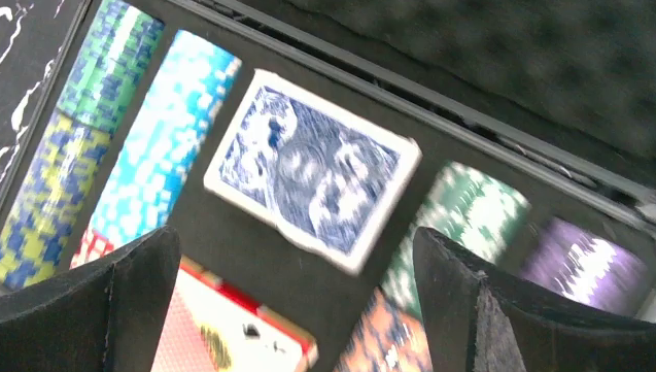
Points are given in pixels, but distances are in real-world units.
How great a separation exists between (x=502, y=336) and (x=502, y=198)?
0.10 m

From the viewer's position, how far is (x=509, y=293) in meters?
0.09

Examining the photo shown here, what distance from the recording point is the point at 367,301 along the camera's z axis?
0.598 ft

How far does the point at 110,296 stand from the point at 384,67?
134 millimetres

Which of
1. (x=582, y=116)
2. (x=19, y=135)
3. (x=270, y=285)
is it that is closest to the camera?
(x=582, y=116)

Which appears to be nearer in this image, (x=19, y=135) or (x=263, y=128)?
(x=263, y=128)

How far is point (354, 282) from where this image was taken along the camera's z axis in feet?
0.60

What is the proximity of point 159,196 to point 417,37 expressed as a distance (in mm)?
127

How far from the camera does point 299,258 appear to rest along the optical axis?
18.8 centimetres

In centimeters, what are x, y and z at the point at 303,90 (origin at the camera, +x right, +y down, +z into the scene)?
(-1.0, -4.0, 18.5)

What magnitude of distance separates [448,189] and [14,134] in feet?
0.89

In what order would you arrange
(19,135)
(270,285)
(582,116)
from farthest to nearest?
(19,135)
(270,285)
(582,116)

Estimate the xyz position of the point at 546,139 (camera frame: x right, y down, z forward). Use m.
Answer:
(0.084, -0.018, 0.174)

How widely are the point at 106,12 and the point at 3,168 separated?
0.15 meters

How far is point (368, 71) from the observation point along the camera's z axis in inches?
7.17

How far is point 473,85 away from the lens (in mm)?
179

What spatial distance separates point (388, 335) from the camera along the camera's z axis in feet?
0.59

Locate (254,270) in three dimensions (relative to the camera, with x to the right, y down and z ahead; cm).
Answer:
(-3.2, 3.6, 19.2)

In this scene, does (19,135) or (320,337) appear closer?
(320,337)

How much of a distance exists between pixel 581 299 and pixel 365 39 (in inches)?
5.15

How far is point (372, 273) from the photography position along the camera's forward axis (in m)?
0.18

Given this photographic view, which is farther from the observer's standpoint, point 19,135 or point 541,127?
point 19,135

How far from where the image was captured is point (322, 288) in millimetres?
186
